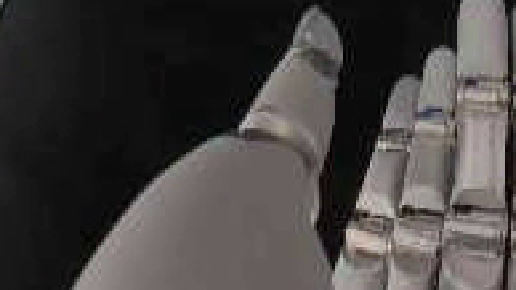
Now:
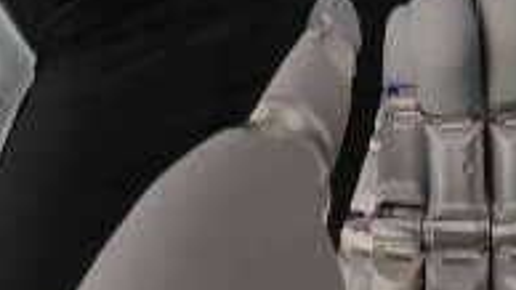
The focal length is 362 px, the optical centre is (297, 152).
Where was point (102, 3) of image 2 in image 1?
out of view
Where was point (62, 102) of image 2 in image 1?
out of view
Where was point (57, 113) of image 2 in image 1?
out of view
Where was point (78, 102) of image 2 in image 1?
out of view
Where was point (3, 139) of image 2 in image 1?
out of view
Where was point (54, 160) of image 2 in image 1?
out of view
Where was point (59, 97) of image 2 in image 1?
out of view
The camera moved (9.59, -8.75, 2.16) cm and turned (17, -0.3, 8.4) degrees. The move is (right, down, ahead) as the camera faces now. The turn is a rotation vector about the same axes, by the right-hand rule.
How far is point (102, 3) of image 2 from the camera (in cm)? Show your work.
Same point in image 1: out of view, so can't triangulate
Depth ~ 121.6 cm
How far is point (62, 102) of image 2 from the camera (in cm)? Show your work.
Same point in image 1: out of view, so can't triangulate
Depth ~ 111.2 cm
